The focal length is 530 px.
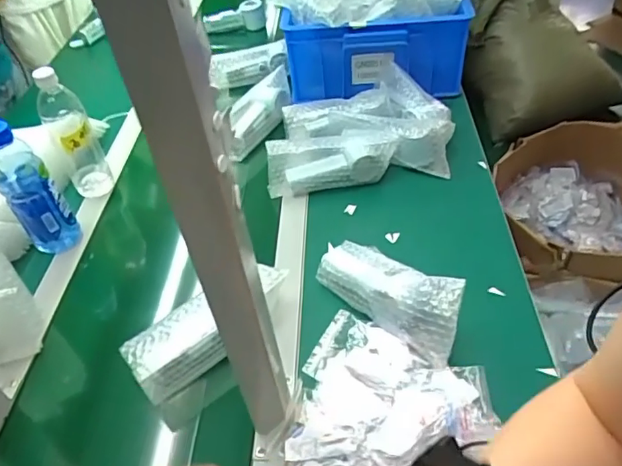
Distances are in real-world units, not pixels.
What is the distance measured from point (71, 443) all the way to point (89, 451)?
0.032m

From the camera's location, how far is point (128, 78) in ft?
0.944

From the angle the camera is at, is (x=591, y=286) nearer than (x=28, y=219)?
No

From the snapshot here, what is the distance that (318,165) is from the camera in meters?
0.841

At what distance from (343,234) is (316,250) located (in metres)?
0.053

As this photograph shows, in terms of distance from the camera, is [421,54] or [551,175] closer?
[421,54]

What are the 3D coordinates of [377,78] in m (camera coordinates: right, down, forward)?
(0.125, -0.292, 0.994)

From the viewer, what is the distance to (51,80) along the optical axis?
77.2cm

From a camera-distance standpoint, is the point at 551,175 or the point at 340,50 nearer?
the point at 340,50

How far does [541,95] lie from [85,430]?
1.878 metres

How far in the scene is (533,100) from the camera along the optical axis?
1.964 metres

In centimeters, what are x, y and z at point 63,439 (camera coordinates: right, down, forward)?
(-35.0, 29.2, 74.6)

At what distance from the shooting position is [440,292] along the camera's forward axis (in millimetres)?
587

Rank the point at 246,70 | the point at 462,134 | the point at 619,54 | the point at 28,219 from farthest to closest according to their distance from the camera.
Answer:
the point at 619,54 → the point at 246,70 → the point at 462,134 → the point at 28,219

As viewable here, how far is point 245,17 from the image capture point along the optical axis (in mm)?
1280

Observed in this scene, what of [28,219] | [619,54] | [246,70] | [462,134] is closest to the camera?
[28,219]

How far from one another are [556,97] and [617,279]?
1.088 metres

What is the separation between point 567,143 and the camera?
4.748 feet

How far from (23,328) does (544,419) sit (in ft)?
1.975

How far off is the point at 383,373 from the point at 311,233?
12.32 inches

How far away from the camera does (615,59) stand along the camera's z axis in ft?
7.402

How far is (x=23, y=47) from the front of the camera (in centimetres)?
136.8

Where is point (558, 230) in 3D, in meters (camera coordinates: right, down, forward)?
(0.669, -0.008, 1.427)
